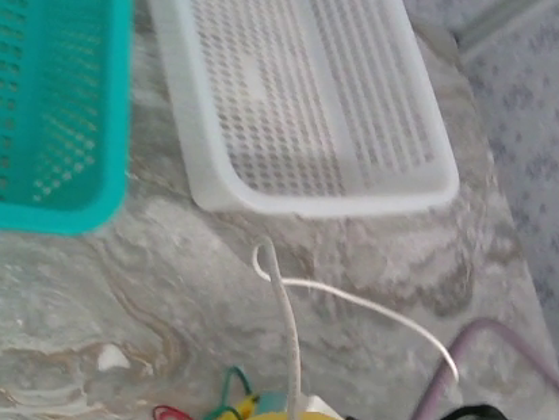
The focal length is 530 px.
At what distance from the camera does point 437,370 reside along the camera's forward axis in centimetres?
54.0

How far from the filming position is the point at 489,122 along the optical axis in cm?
85.0

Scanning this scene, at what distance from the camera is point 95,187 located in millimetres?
292

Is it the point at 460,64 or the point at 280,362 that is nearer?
the point at 280,362

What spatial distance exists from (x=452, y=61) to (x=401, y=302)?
16.57 inches

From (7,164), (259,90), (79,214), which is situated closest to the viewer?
(79,214)

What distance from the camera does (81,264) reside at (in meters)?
0.37

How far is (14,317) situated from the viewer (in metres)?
0.33

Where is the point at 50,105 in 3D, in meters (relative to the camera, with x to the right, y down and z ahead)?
(-0.158, -0.072, 0.372)

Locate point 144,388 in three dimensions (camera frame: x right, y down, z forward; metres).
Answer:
(-0.095, 0.125, 0.364)

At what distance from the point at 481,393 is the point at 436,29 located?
53.2cm

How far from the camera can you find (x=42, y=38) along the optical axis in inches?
16.21

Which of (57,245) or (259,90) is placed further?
(259,90)

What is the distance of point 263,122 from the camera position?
0.51m

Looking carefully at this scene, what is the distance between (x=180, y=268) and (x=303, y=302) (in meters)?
0.12

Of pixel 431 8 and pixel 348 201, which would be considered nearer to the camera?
pixel 348 201

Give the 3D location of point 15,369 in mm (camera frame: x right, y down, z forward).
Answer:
(-164, 99, 323)

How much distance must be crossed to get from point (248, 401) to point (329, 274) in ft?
0.52

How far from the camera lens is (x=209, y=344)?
0.40 metres

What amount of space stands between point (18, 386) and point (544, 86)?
772 millimetres

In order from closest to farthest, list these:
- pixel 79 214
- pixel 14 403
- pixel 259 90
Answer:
pixel 79 214 → pixel 14 403 → pixel 259 90

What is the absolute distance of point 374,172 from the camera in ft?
1.78

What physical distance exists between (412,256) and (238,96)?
25.3 cm
